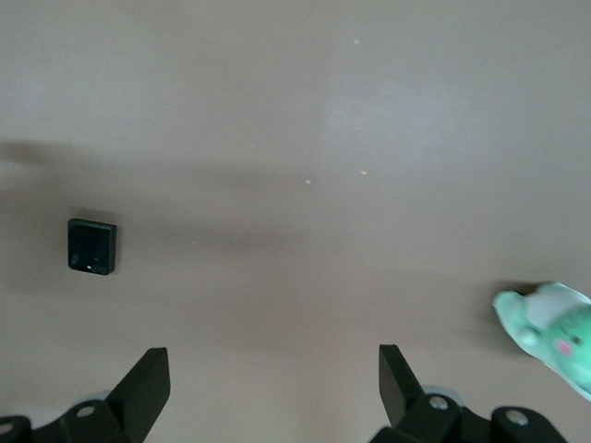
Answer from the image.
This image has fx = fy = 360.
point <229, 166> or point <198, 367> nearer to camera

Point <229, 166>.

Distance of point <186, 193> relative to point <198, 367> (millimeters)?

305 mm.

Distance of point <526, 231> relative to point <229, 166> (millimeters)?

451 mm.

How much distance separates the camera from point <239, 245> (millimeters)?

563 mm.

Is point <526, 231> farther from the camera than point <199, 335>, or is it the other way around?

Point <199, 335>.

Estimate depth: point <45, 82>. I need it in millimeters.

530 mm.

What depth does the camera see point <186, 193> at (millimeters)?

551 mm.

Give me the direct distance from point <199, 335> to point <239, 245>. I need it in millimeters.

176 mm.

